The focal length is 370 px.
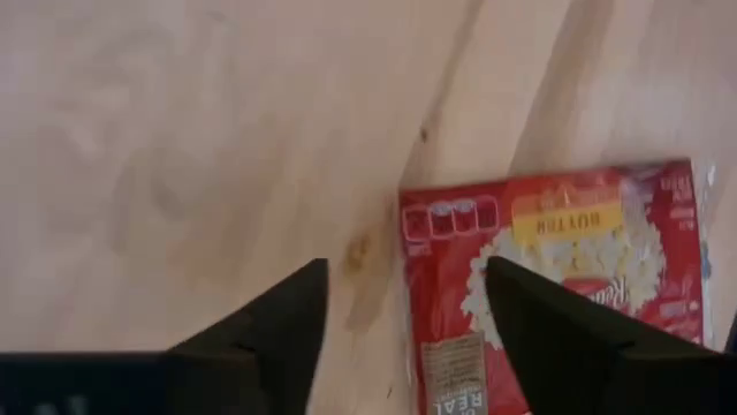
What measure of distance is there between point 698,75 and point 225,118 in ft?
0.861

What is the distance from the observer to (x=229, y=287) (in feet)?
0.472

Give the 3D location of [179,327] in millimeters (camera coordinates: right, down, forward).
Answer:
(-72, 44, 139)

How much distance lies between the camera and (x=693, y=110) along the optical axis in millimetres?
218

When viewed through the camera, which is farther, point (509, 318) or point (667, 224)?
point (667, 224)

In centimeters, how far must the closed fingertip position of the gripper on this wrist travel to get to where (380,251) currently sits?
5.3

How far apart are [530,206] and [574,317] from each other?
0.115 m

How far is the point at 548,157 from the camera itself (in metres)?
0.187

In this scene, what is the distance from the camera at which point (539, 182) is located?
17.5cm

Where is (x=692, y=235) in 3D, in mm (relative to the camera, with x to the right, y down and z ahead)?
(176, 13, 202)

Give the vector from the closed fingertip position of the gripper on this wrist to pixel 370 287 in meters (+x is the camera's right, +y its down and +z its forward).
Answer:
(-0.011, 0.014, 0.052)

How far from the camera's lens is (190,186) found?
0.137 m

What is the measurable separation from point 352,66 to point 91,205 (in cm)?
10.9

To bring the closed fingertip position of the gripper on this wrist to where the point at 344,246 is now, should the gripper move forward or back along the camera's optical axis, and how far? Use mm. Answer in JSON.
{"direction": "forward", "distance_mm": 48}

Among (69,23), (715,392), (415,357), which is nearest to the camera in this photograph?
(715,392)

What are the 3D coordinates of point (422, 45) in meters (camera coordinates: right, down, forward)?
(0.022, -0.072, 0.161)

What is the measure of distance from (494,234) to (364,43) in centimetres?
9.9

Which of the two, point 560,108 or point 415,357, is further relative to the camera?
point 560,108

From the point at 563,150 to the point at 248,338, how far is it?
0.598ft

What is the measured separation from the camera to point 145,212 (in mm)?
133

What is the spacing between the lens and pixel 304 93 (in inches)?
5.80

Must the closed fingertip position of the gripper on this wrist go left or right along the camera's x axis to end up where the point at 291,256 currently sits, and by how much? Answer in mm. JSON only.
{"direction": "left", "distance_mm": 42}

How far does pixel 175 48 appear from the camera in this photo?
13.2 centimetres

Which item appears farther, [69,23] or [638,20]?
[638,20]

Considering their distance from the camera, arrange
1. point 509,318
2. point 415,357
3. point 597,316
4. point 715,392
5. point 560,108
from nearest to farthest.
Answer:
point 715,392
point 597,316
point 509,318
point 415,357
point 560,108

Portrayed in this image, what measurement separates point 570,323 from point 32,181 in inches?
6.31

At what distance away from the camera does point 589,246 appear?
0.605ft
